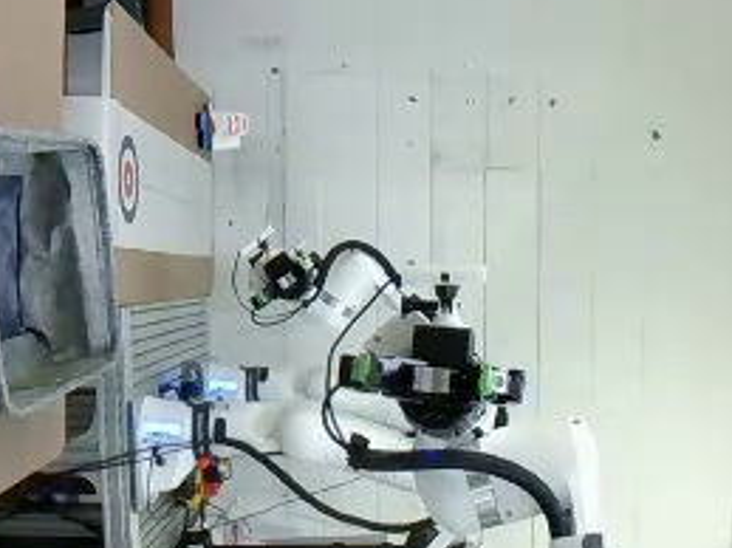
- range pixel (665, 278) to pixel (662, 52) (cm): 85
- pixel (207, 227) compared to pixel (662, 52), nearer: pixel (207, 227)
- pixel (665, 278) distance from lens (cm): 373
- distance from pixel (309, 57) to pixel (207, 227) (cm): 96
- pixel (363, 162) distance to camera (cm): 371
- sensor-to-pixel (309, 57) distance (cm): 369
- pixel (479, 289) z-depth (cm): 373
